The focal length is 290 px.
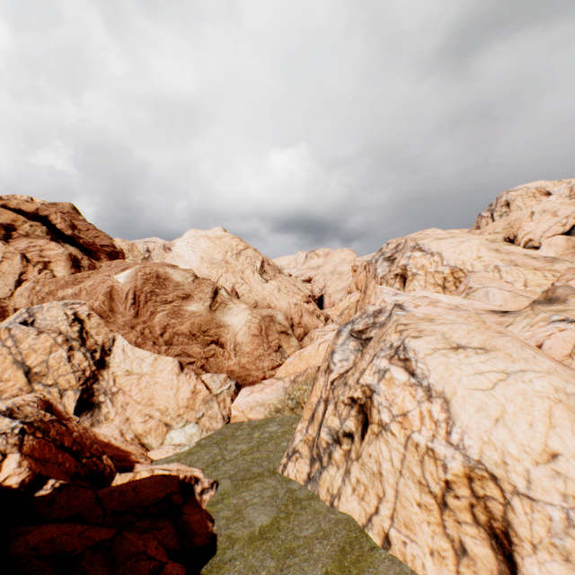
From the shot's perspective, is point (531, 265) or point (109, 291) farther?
point (531, 265)

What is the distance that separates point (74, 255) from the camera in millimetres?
35219

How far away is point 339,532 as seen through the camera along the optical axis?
30.6ft

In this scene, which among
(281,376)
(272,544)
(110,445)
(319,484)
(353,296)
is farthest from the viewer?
(353,296)

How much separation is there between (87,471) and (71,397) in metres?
8.49

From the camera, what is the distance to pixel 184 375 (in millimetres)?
23203

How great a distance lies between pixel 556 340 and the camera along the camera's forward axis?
34.5 ft

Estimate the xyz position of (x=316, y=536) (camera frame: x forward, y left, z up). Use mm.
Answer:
(9242, -939, -8015)

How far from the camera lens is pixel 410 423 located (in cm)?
882

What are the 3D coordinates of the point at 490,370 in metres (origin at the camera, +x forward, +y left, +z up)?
(8.65, -6.09, -2.50)

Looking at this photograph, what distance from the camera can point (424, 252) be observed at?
32250mm

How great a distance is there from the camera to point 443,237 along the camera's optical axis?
3306 cm

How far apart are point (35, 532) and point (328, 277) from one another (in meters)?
66.5

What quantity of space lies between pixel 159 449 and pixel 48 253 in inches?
1102

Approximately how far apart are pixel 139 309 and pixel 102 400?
7234 mm

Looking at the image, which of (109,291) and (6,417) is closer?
(6,417)

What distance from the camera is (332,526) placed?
378 inches

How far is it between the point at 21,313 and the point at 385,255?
39342mm

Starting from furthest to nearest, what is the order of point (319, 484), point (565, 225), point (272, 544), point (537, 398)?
point (565, 225) → point (319, 484) → point (272, 544) → point (537, 398)

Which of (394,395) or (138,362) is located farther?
(138,362)

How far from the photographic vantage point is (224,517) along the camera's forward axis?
10891 millimetres

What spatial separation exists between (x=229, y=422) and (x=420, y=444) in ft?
56.9

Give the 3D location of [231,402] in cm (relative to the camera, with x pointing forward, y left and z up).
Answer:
(2328, 455, -928)
